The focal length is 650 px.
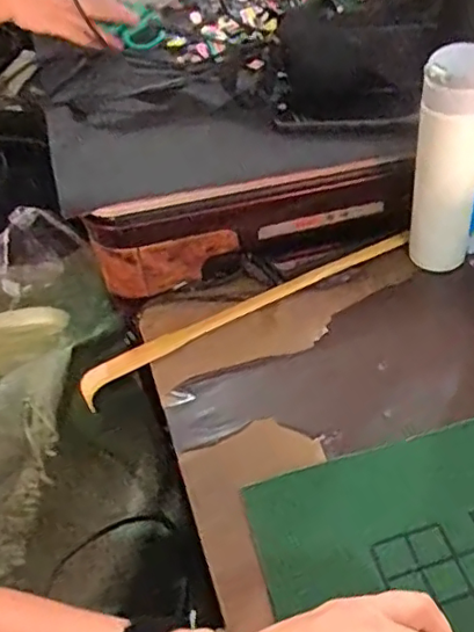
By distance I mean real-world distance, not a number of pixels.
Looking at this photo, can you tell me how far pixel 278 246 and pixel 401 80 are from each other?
24.7cm

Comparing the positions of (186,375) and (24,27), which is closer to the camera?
(186,375)

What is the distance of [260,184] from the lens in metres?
0.669

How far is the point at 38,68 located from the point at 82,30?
0.248ft

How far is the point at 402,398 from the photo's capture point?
1.884 feet

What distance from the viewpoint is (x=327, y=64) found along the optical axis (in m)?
0.746

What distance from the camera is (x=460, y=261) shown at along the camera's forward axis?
68.8 cm

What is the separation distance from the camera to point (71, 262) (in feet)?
2.672

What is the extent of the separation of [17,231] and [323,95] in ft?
1.219

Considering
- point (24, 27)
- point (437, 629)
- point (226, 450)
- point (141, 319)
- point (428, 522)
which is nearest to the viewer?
point (437, 629)

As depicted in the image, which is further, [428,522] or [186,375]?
[186,375]

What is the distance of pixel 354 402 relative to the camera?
57.7 centimetres

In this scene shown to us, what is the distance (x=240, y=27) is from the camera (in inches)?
34.22

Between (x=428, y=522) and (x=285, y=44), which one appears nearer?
(x=428, y=522)

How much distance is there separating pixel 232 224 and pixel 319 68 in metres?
0.225

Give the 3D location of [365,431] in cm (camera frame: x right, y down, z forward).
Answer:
(11.3, 10.1, 55.2)

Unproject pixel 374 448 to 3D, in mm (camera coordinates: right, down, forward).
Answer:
(118, 113, 540)

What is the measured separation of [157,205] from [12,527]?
0.322 m

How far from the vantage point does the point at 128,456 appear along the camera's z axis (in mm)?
695

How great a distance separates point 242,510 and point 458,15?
0.539 metres

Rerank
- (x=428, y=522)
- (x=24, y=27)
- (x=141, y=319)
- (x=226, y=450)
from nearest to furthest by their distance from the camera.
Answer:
(x=428, y=522) < (x=226, y=450) < (x=141, y=319) < (x=24, y=27)

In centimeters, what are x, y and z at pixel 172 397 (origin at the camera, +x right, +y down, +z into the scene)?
(-5.7, 7.5, 61.1)

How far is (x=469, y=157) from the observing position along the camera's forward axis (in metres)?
0.606
